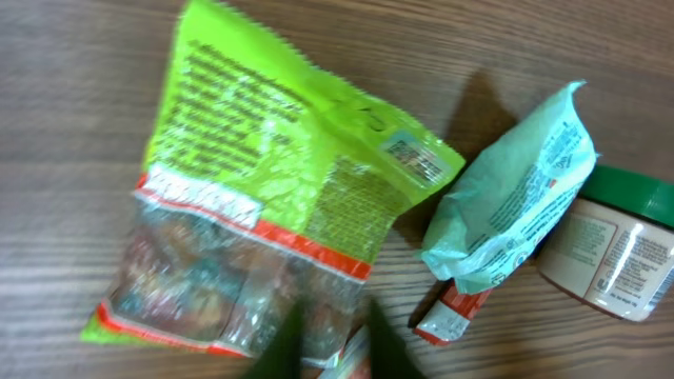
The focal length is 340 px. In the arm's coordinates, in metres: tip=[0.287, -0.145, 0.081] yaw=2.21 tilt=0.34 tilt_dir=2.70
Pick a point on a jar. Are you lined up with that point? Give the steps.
Jar: pixel (607, 252)
Where the gripper would land: (283, 201)
Error right in the image ≈ 0.184 m
Error up in the image ≈ -0.033 m
Image right, in the arm's axes = (cos(yaw), sin(yaw)) = (cos(2.21), sin(2.21)) = (-0.597, 0.803)
Image up, in the arm's axes = (-sin(yaw), cos(yaw)) = (-0.803, -0.597)
Move = error right × image right + error up × image up = 0.184 × (-0.597, 0.803) + (-0.033) × (-0.803, -0.597) = (-0.083, 0.167) m
Goal = tip + move = (0.287, -0.145) + (-0.083, 0.167) = (0.204, 0.022) m
Distance to move = √((-0.083)² + 0.167²) = 0.186 m
Lined up (within 0.02 m)? 0.186 ≥ 0.02, so no
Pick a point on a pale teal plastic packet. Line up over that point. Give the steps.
Pale teal plastic packet: pixel (501, 208)
Where the gripper would land: (283, 201)
Error right in the image ≈ 0.114 m
Error up in the image ≈ -0.004 m
Image right, in the arm's axes = (cos(yaw), sin(yaw)) = (cos(2.21), sin(2.21)) = (-0.597, 0.803)
Image up, in the arm's axes = (-sin(yaw), cos(yaw)) = (-0.803, -0.597)
Move = error right × image right + error up × image up = 0.114 × (-0.597, 0.803) + (-0.004) × (-0.803, -0.597) = (-0.065, 0.094) m
Goal = tip + move = (0.287, -0.145) + (-0.065, 0.094) = (0.222, -0.051) m
Distance to move = √((-0.065)² + 0.094²) = 0.114 m
Lined up before the move (within 0.02 m)? 0.114 ≥ 0.02, so no
